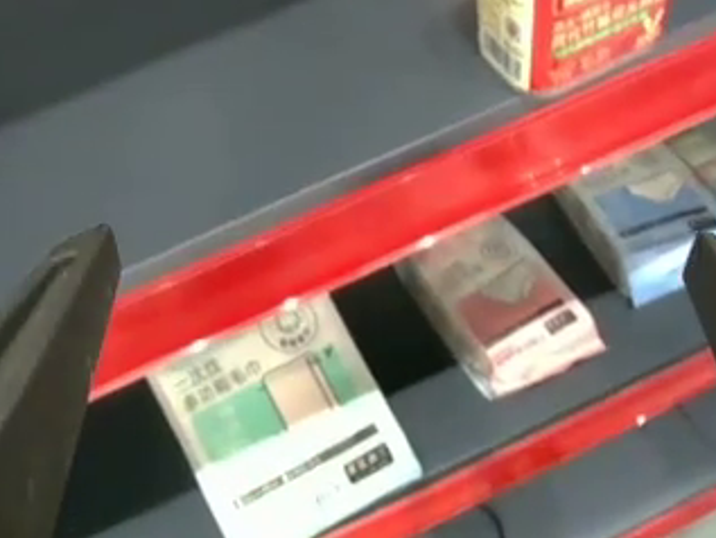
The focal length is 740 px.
Query: Going by depth from the camera, is pixel 48,172 the nearer one relative to pixel 206,285?
Result: no
Query: Which one is farther, camera-wise: pixel 62,141 or pixel 529,120?
Result: pixel 62,141
Query: Looking at this photo, what's the depth of pixel 662,16? Give it in cm. Number only.
Result: 33.2
Query: what depth is pixel 328,195 at
Give it in cm. Number only.
Result: 34.2
Query: Distance of pixel 489,75 from the lens? Give it in cm. Number only.
Result: 36.0
Query: Estimate, in the real 3D scene, the distance from pixel 48,172 to pixel 529,120. Give it in cm. Number only.
Result: 24.1
